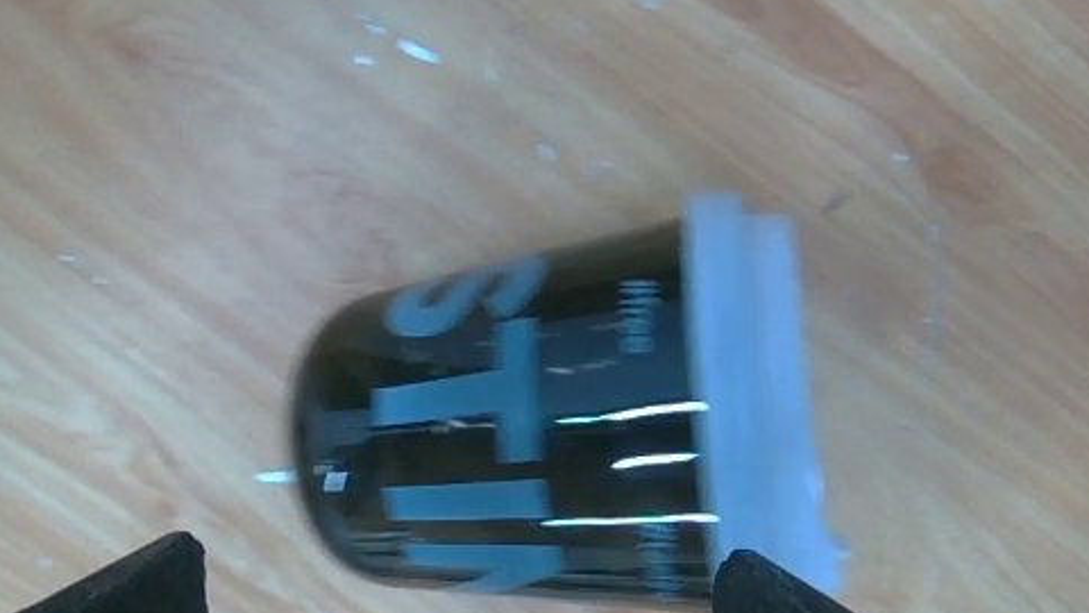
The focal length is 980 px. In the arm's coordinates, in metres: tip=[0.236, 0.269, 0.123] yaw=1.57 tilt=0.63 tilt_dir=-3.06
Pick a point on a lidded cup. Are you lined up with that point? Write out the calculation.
Lidded cup: at (522, 437)
Spot straight below the gripper: (476, 497)
Gap right in the image ~ 0.008 m
Gap up in the image ~ 0.012 m
Image right, in the arm's axes = (cos(yaw), sin(yaw)) = (cos(1.57), sin(1.57)) = (0.001, 1.000)
Image up, in the arm's axes = (-sin(yaw), cos(yaw)) = (-1.000, 0.001)
Move = gap right * image right + gap up * image up = 0.008 * (0.001, 1.000) + 0.012 * (-1.000, 0.001) = (-0.012, 0.008) m
Goal = tip + move = (0.236, 0.269) + (-0.012, 0.008) = (0.224, 0.277) m
Distance to move = sqrt((-0.012)**2 + 0.008**2) = 0.014 m
Lined up (within 0.02 m)? 0.014 < 0.02, so yes
